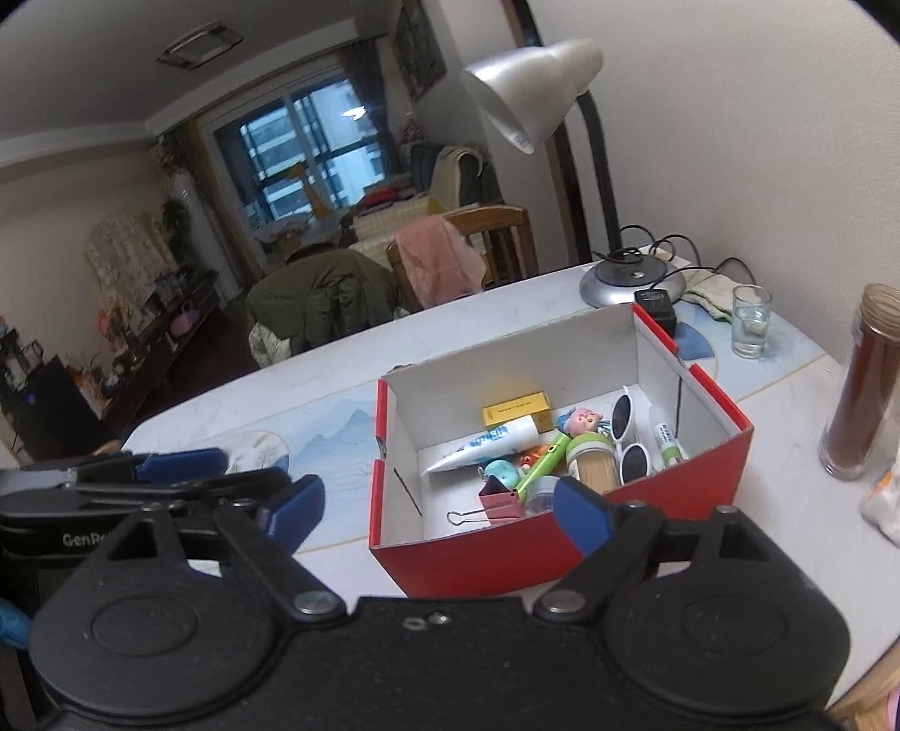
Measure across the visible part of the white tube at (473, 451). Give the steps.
Real size ≈ 11.6 cm
Edge pixels: (425, 470), (536, 428)
Size in the image = √((536 - 425)² + (470 - 428)²) = 119 px
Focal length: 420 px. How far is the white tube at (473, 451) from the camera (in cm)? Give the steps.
Distance from the camera = focal length · real size / size in the image = 420 · 11.6 / 119 = 40.9 cm
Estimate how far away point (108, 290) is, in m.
2.700
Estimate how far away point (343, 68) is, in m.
3.721
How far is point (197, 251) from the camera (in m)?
4.176
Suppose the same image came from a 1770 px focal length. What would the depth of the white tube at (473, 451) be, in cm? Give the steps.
Distance from the camera = focal length · real size / size in the image = 1770 · 11.6 / 119 = 172.5 cm
